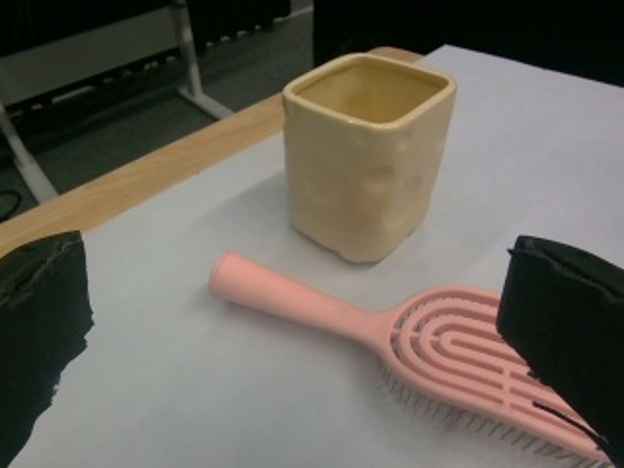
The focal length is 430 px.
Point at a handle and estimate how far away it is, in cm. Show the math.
Position in the image: (246, 283)
Opposite edges: (213, 269), (387, 338)
Span in pixels = √((387 - 213)² + (338 - 269)²) = 187 px
True span ≈ 10.6 cm
Depth = focal length × true span / span in pixels = 430 × 10.6 / 187 = 24.4 cm
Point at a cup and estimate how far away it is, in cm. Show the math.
Position in the image: (369, 104)
Opposite edges: (331, 248), (379, 57)
Span in pixels = √((379 - 331)² + (248 - 57)²) = 197 px
True span ≈ 13.0 cm
Depth = focal length × true span / span in pixels = 430 × 13.0 / 197 = 28.4 cm
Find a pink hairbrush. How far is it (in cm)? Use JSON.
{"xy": [441, 348], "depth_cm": 21.1}
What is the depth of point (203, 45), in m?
2.244
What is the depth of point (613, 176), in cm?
34.0
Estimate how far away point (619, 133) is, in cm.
38.1
